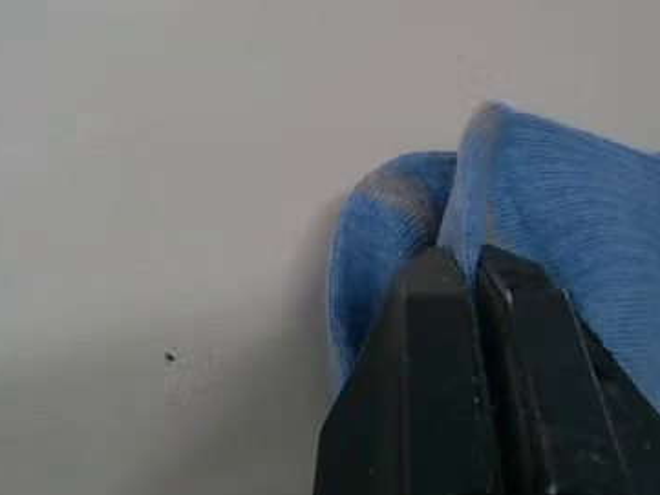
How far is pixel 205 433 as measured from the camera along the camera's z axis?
4.46 inches

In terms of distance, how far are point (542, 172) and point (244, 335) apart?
0.183 ft

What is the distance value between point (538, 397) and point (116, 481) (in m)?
0.07

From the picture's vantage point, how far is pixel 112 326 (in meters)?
0.12

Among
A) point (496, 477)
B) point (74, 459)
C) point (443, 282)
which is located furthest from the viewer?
point (74, 459)

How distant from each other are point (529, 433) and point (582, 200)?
6.8 cm

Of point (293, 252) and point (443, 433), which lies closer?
point (443, 433)

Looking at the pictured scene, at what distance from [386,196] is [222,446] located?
0.05 meters

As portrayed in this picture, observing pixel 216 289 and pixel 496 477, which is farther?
pixel 216 289

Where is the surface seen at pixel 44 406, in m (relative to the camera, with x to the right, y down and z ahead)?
(-0.041, 0.023, 0.110)

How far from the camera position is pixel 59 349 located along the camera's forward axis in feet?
0.38

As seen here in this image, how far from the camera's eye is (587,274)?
0.384 feet

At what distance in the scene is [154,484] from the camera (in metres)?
0.11

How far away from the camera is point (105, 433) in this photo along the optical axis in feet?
0.36

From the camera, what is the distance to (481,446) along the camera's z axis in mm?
59

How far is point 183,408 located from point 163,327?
0.045 ft

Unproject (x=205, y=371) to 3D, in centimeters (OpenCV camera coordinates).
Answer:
(-1.9, 2.0, 11.8)

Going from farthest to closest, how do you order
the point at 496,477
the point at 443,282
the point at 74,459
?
the point at 74,459 > the point at 443,282 > the point at 496,477

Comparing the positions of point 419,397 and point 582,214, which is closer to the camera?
point 419,397

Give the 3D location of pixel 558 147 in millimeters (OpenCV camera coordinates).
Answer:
(39, -17, 117)

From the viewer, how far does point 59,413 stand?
110 mm

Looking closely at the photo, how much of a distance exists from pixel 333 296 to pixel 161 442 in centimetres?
3.4

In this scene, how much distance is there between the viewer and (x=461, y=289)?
76 millimetres
